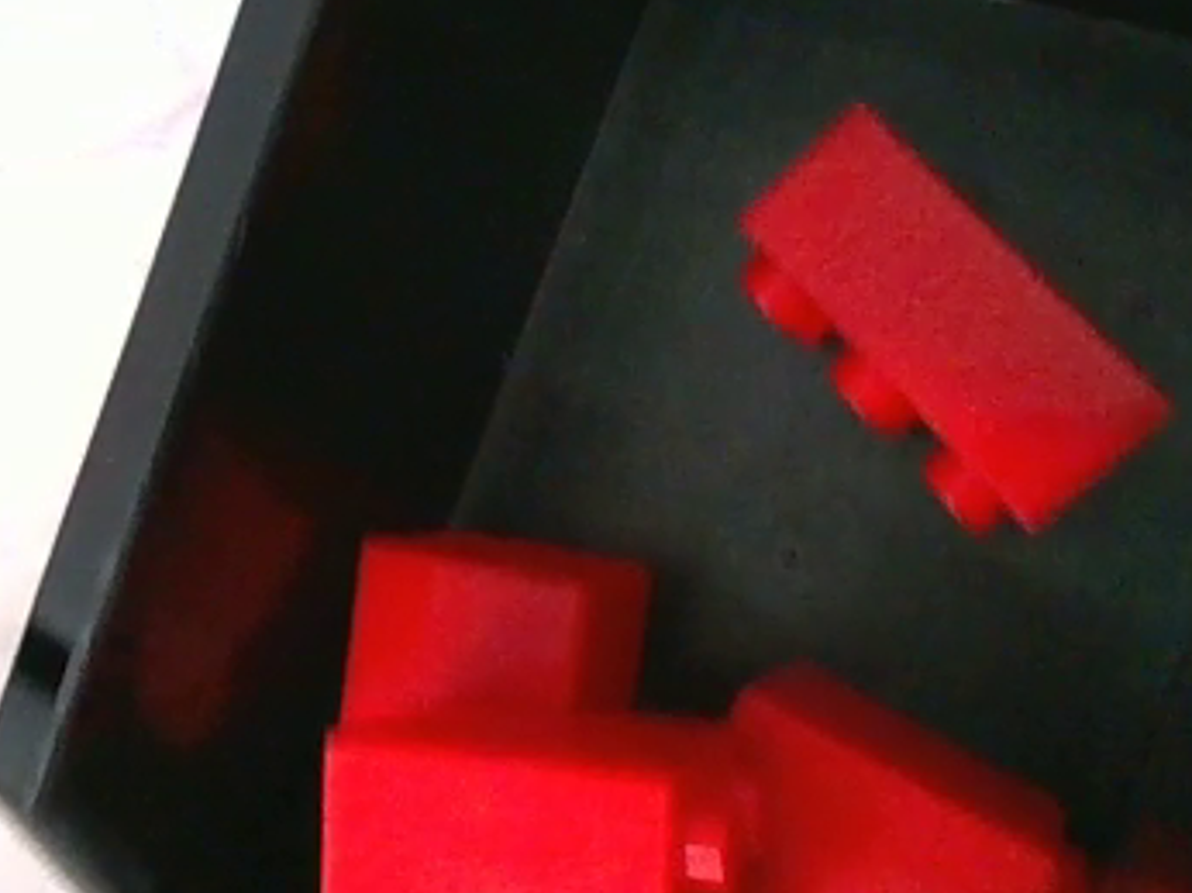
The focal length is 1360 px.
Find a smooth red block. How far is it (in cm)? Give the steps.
Pixel: (876, 256)
Opposite edges: (782, 178), (1089, 485)
Span in the image = sqrt((1089 - 782)^2 + (485 - 178)^2) = 434 px
True span: about 4.8 cm
Distance = focal length * true span / span in the image = 1360 * 4.8 / 434 = 15.0 cm
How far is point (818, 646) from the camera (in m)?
0.186
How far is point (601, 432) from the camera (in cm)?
19.9
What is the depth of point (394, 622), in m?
0.177
